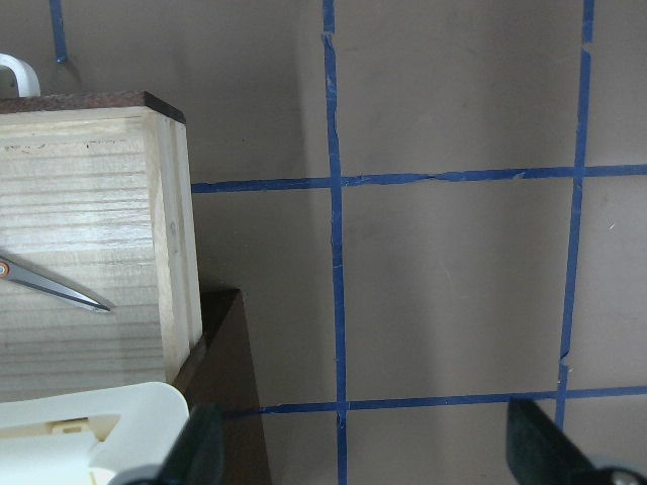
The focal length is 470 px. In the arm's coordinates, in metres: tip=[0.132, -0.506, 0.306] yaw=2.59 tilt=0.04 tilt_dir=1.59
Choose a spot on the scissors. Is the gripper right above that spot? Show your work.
Scissors: pixel (12, 272)
Going straight down, the gripper lands at: (331, 255)
Offset right in the image ≈ -0.236 m
Offset up in the image ≈ 0.015 m (measured parallel to the ground, though from here the point appears below the landing spot)
Image right, in the arm's axes = (cos(yaw), sin(yaw)) = (cos(2.59), sin(2.59)) = (-0.852, 0.524)
Image up, in the arm's axes = (-sin(yaw), cos(yaw)) = (-0.524, -0.852)
Move = offset right × image right + offset up × image up = -0.236 × (-0.852, 0.524) + 0.015 × (-0.524, -0.852) = (0.193, -0.136) m
New position = tip + move = (0.132, -0.506) + (0.193, -0.136) = (0.325, -0.642) m
Distance to move = √(0.193² + (-0.136)²) = 0.236 m
Lined up (within 0.02 m)? 0.236 ≥ 0.02, so no
